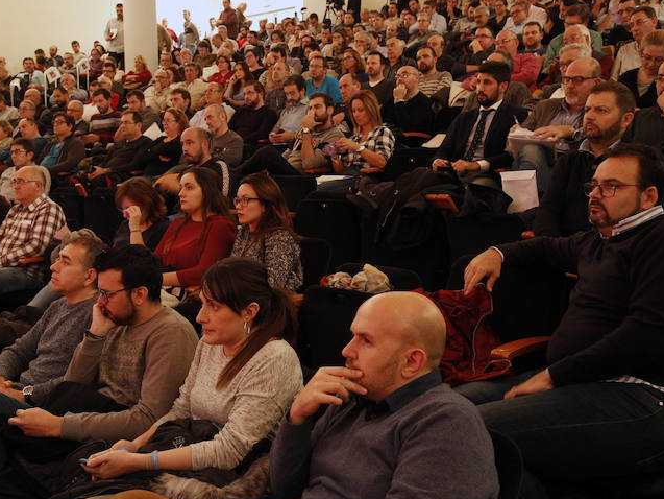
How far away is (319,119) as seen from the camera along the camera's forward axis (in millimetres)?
4646

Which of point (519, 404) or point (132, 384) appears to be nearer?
point (519, 404)

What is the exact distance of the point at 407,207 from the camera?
3255mm

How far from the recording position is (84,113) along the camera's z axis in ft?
27.5

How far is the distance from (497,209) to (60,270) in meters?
1.93

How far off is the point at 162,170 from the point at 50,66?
8921mm

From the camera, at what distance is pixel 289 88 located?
5584 mm

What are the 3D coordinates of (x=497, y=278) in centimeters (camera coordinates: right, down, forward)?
(55, 10, 223)

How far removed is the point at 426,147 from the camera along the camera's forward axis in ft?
13.6

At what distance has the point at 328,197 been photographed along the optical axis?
3.65 m

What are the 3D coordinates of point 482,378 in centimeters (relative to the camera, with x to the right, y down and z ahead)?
(45, 39, 202)

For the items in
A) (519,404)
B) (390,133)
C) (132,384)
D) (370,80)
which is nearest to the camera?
(519,404)

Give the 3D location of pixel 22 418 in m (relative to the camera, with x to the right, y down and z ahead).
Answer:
(-0.90, 0.49, 1.85)

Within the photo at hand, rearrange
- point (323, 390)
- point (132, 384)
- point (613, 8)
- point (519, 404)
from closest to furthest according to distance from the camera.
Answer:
point (323, 390) < point (519, 404) < point (132, 384) < point (613, 8)

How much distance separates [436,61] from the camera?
6782 millimetres

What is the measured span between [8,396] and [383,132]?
2742mm

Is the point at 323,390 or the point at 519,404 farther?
the point at 519,404

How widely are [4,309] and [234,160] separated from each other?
195 cm

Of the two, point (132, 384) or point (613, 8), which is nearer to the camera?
point (132, 384)

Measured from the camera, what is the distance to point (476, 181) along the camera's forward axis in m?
3.18

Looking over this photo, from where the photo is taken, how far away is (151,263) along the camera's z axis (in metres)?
2.14

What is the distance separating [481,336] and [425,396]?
2.85 ft

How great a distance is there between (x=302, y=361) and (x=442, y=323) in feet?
4.51
